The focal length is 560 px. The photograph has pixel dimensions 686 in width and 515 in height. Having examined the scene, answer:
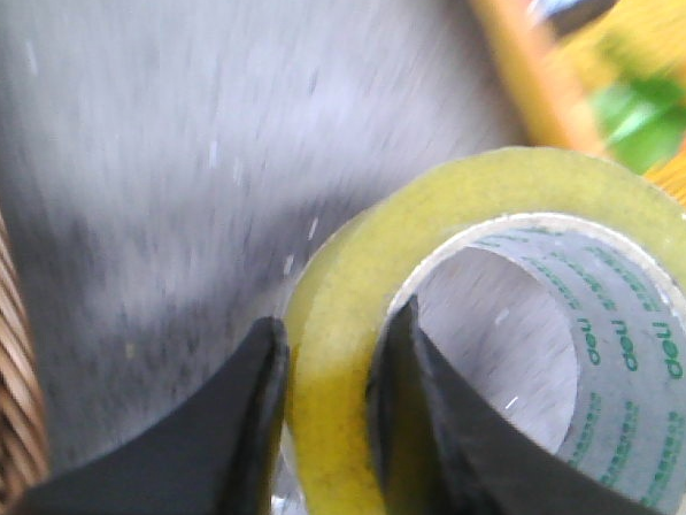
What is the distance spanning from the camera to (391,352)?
0.111m

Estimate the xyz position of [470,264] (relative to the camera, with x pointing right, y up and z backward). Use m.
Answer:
(0.056, -0.003, -0.248)

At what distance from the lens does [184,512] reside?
0.183 ft

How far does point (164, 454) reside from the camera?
0.070 metres

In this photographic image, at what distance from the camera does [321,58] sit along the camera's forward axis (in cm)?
24.3

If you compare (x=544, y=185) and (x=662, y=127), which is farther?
(x=662, y=127)

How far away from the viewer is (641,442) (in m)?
0.142

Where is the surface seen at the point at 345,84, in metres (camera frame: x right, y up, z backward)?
(0.001, 0.076, -0.244)

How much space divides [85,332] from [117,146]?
0.069 meters

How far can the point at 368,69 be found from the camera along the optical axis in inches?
9.77

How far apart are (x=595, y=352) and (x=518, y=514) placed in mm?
118

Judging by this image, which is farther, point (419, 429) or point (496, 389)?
point (496, 389)

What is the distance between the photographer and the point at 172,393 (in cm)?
20.1

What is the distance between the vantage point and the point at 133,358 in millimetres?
199

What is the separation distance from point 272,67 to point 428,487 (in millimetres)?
196

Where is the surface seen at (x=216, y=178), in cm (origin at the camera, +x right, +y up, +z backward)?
(-5.0, 3.1, -22.1)

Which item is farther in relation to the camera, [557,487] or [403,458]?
[403,458]

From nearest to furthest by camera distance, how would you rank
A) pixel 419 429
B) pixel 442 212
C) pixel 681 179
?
pixel 419 429 < pixel 442 212 < pixel 681 179

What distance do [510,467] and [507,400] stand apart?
7.10 inches

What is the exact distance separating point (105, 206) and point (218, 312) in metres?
0.056

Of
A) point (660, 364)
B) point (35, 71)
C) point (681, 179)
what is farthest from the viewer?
point (681, 179)

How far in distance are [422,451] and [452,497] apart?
1.4 centimetres

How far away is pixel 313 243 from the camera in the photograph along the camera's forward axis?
0.228 m
